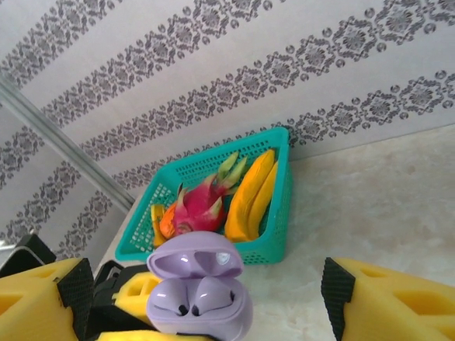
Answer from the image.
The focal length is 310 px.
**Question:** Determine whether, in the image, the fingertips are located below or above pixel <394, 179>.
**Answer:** Below

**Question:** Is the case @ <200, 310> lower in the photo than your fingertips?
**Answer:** Yes

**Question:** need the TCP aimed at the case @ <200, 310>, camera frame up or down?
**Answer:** Down

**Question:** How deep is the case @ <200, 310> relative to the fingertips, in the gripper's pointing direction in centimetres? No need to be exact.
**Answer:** Roughly 2 centimeters

